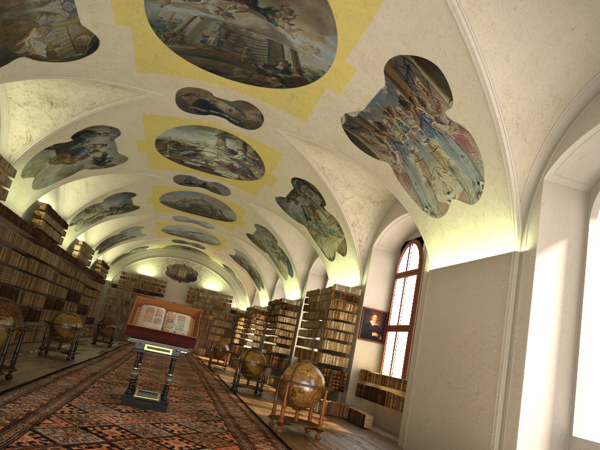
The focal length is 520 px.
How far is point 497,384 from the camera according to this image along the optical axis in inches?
340

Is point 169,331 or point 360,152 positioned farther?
point 360,152

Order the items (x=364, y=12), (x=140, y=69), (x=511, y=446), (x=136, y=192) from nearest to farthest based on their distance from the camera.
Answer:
1. (x=511, y=446)
2. (x=364, y=12)
3. (x=140, y=69)
4. (x=136, y=192)

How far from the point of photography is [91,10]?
32.3 ft

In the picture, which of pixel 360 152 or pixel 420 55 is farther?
pixel 360 152

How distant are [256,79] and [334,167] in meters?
3.88

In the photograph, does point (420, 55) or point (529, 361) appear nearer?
point (529, 361)

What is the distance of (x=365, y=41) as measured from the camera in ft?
30.9

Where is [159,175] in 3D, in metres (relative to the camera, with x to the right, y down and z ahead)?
(-5.67, -2.41, 20.89)

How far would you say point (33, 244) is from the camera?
1884 cm

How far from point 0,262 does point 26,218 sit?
116 inches

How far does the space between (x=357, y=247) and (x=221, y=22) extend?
8.44m

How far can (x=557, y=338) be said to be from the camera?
27.8 ft

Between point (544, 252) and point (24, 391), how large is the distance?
8984 millimetres

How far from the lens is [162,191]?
23.4 metres

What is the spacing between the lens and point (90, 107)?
14022mm

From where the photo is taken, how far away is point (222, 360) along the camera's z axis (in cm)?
3906

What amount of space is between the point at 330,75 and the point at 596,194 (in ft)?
18.2

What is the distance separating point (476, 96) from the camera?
8714mm

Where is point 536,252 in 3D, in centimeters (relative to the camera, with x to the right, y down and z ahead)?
(395, 28, 867)

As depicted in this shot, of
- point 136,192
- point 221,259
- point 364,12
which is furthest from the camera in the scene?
point 221,259

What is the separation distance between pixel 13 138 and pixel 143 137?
12.2 ft

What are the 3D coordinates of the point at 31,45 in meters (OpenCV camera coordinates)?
(-5.36, -3.80, 10.39)
